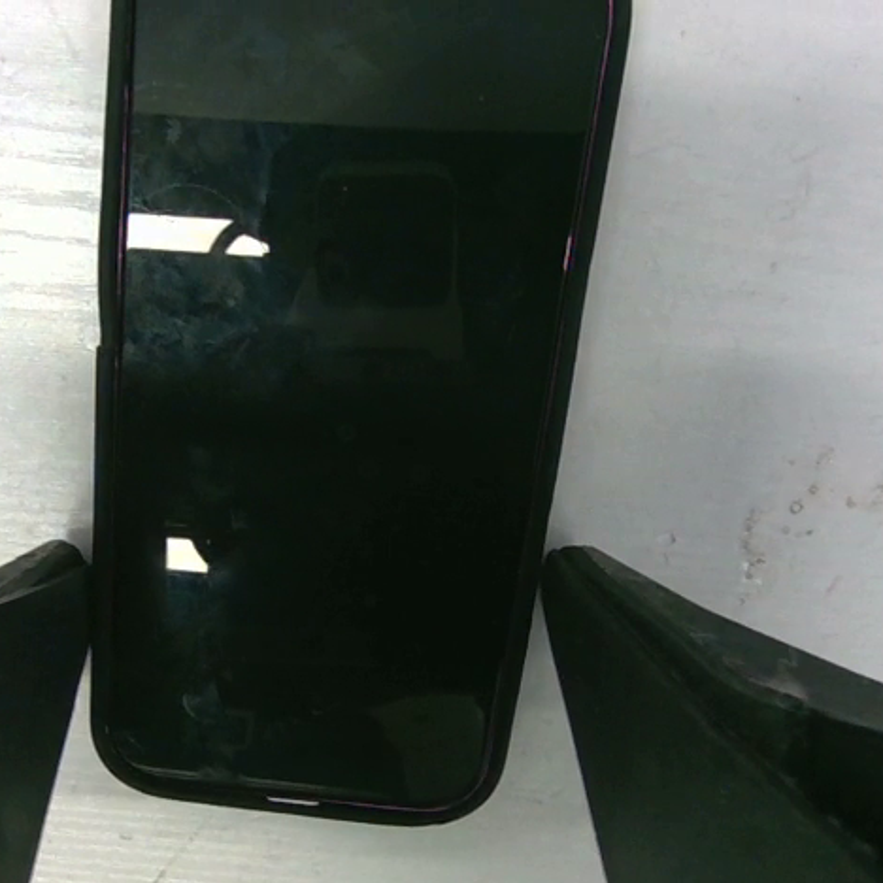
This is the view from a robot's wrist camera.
**What depth would a depth sensor at the camera report for the phone @ [331, 472] (cm)? Roughly is fine. Don't use digits.**
fourteen centimetres

